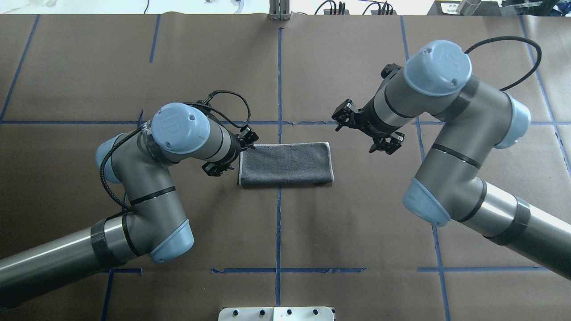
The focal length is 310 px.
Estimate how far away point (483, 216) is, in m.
0.453
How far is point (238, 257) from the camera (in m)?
0.766
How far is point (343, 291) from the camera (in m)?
0.739
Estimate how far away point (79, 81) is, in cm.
93.8
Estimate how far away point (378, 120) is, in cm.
56.3
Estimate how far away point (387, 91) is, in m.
0.506
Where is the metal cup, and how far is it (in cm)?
(466, 7), 107.7 cm
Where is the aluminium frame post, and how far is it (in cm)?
(279, 10), 99.2 cm
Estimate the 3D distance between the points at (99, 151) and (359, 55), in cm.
78.6
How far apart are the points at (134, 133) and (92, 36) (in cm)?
71.4
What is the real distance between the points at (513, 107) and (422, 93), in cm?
12.9
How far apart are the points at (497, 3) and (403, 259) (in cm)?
99.7
